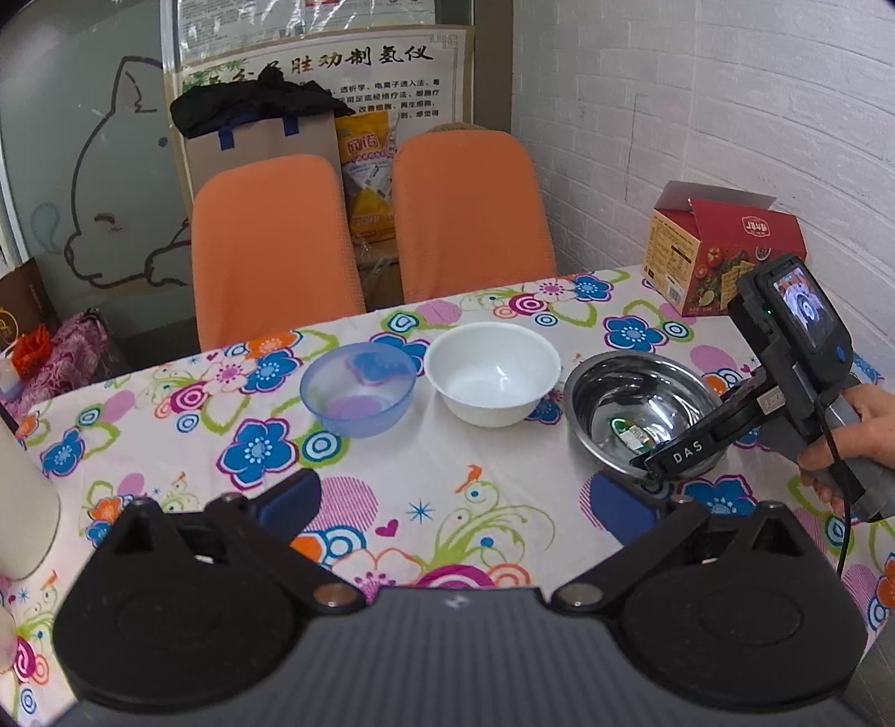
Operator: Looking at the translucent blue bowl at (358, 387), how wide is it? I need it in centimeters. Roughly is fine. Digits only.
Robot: 10
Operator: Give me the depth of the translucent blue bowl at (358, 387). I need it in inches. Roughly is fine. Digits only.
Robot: 16
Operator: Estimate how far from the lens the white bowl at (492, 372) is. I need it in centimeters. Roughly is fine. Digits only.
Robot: 41
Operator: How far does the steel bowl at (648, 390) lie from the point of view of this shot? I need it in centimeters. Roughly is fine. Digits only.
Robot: 36
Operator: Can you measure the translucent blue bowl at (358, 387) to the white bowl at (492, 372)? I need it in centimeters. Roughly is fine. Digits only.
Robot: 13
